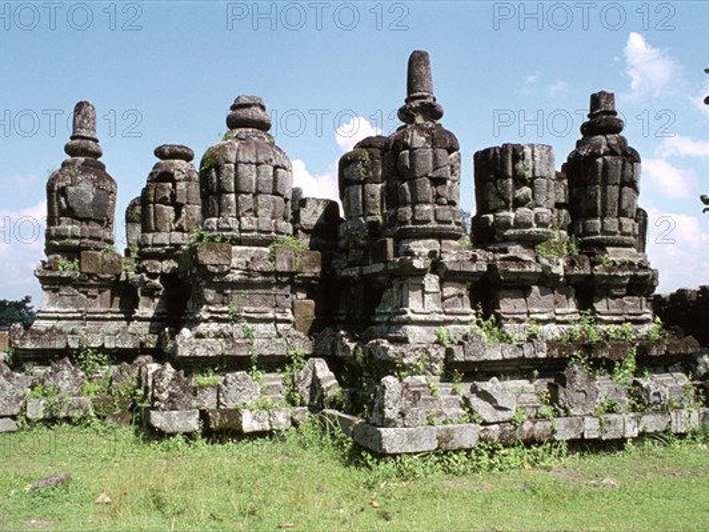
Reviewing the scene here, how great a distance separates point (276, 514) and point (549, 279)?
4351 millimetres

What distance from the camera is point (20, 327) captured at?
32.9 ft

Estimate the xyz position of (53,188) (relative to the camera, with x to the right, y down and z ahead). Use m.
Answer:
(-4.43, -1.14, 10.82)

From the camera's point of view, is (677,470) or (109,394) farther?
(109,394)

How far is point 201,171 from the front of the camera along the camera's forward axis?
29.4 feet

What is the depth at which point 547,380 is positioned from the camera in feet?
26.0

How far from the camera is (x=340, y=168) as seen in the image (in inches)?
383

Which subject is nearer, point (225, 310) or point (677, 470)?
point (677, 470)

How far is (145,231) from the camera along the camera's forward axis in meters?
11.6

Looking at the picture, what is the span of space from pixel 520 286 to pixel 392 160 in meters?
2.02

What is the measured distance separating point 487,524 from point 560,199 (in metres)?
5.14

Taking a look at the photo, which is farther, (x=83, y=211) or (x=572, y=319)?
(x=83, y=211)

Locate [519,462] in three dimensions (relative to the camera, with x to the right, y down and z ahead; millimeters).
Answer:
(1565, 1862, 6967)

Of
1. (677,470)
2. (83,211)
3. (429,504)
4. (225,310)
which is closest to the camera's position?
(429,504)

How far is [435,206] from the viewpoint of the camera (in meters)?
7.85

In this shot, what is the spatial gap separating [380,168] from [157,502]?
5162 mm

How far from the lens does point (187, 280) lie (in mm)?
9563

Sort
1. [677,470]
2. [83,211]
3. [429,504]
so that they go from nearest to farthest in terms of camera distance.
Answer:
1. [429,504]
2. [677,470]
3. [83,211]

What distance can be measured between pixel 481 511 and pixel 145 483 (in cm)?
278

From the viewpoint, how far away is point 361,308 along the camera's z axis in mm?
8953

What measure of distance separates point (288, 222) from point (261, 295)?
1.00 m

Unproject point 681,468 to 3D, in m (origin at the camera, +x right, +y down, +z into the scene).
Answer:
(3.15, 1.95, 7.06)

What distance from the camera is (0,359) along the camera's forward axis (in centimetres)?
982
